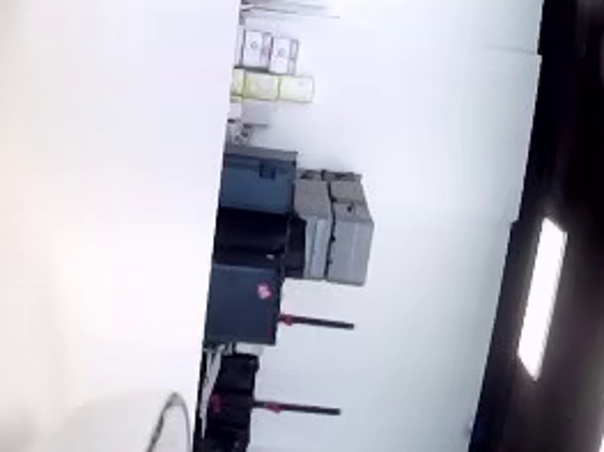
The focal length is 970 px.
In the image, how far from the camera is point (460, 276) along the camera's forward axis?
14.423ft

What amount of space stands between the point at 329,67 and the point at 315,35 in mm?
156

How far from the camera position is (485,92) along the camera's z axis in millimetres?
4185

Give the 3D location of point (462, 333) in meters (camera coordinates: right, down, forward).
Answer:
(0.755, 0.513, 4.469)

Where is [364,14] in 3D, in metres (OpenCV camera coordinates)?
(0.273, -0.926, 4.150)

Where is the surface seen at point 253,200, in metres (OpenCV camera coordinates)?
(-0.213, -0.110, 4.244)

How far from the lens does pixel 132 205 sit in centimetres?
34.2

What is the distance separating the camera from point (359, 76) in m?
4.223

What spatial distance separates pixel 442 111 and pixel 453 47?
29.2cm

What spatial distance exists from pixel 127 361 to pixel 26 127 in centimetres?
19.7

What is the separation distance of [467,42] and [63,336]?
4.056m

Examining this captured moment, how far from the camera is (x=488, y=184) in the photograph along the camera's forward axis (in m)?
4.279

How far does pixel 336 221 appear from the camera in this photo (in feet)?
13.899

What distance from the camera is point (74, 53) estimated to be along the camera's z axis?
216 millimetres

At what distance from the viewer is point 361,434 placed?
4.635m

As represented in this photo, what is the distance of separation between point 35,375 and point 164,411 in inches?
2.67

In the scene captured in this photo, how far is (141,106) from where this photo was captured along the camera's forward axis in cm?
32.6
